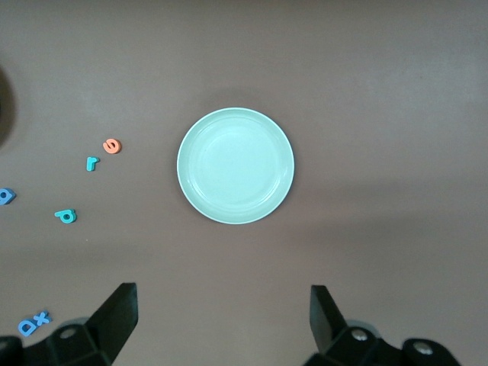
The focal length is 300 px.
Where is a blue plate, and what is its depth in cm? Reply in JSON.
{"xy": [236, 165], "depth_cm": 52.2}
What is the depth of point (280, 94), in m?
0.507
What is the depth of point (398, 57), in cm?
49.8
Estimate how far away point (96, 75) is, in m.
0.499
